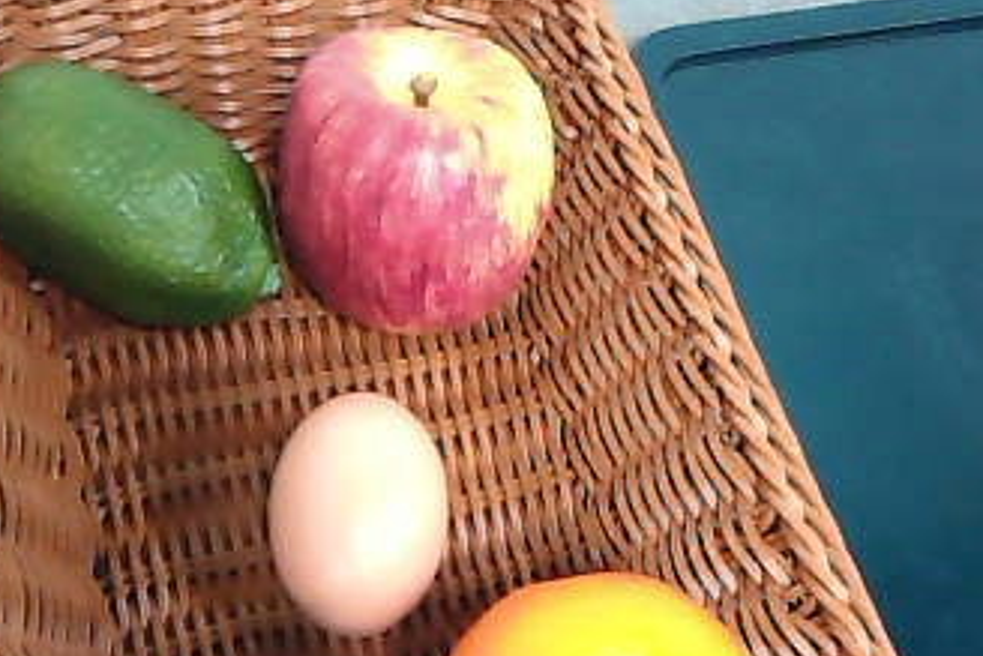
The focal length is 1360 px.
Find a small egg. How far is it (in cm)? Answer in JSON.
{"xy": [358, 501], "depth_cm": 31.4}
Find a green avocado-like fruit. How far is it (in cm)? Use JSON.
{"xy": [118, 196], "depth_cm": 32.8}
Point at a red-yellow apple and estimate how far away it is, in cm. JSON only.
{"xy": [418, 142], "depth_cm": 31.9}
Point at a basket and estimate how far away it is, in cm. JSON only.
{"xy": [91, 456], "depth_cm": 35.3}
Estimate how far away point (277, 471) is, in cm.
32.6
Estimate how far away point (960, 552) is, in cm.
38.4
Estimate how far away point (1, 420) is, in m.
0.318
